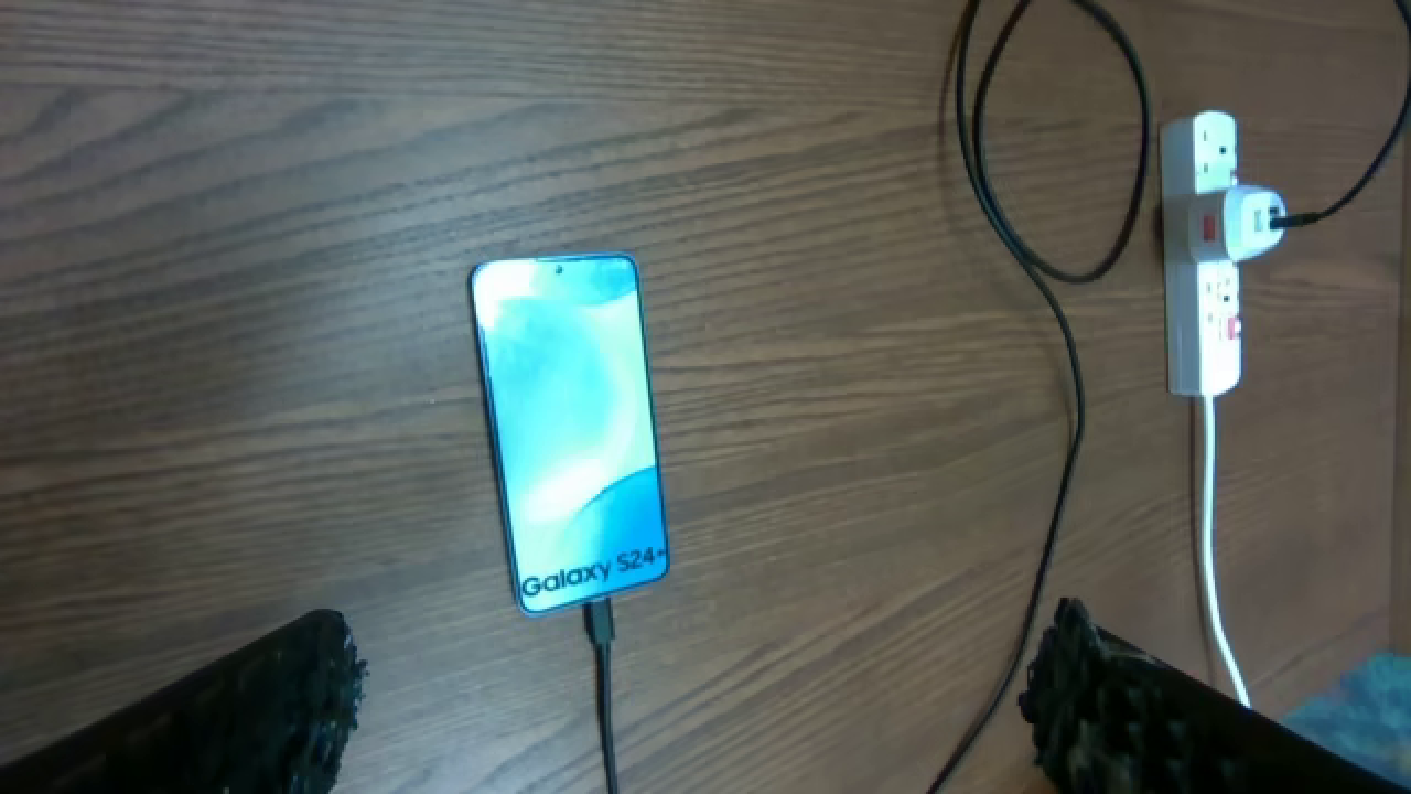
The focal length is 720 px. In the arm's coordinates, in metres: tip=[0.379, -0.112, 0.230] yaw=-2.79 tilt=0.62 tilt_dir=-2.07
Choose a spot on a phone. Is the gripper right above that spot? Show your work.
Phone: at (561, 323)
Going straight down, the gripper lands at: (440, 444)
Offset right in the image: about 0.050 m
Offset up in the image: about 0.053 m
Image right, in the arm's axes = (cos(yaw), sin(yaw)) = (cos(-2.79), sin(-2.79)) = (-0.939, -0.344)
Image up, in the arm's axes = (-sin(yaw), cos(yaw)) = (0.344, -0.939)
Move = offset right * image right + offset up * image up = 0.050 * (-0.939, -0.344) + 0.053 * (0.344, -0.939) = (-0.029, -0.067) m
Target = tip + move = (0.379, -0.112) + (-0.029, -0.067) = (0.350, -0.179) m
Distance to move = sqrt((-0.029)^2 + (-0.067)^2) = 0.073 m
Lined up (within 0.02 m)? 0.073 >= 0.02, so no
